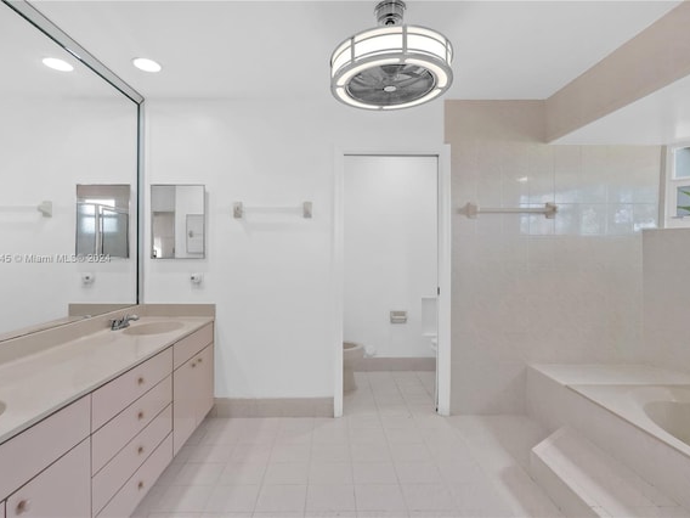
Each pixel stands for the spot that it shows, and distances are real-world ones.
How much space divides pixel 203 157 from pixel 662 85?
9.25ft

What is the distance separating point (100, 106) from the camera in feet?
7.05

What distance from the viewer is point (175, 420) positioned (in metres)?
1.89

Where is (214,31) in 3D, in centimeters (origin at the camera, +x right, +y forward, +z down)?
(-70, 179, -122)

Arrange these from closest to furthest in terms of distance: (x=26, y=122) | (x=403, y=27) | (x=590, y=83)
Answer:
(x=403, y=27) < (x=26, y=122) < (x=590, y=83)

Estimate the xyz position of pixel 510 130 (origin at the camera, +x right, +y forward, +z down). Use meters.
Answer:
(1.30, 2.62, -1.00)

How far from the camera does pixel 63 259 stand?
186cm

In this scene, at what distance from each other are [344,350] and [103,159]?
7.83 ft

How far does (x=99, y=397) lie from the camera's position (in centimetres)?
128

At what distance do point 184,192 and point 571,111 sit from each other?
2846 mm

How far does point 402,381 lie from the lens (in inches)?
133

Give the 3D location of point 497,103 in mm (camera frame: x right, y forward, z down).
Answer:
(1192, 2613, -1209)

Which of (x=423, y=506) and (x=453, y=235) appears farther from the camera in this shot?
(x=453, y=235)

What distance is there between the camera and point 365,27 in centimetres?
176

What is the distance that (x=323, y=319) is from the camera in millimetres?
2608

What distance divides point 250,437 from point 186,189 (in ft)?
6.10

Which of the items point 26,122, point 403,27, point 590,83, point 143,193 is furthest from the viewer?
point 143,193

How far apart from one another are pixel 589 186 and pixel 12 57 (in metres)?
3.67

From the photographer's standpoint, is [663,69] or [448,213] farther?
[448,213]

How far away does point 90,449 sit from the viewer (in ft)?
4.03

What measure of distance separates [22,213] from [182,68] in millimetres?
1251

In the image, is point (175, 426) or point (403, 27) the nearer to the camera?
point (403, 27)

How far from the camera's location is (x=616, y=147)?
2632mm
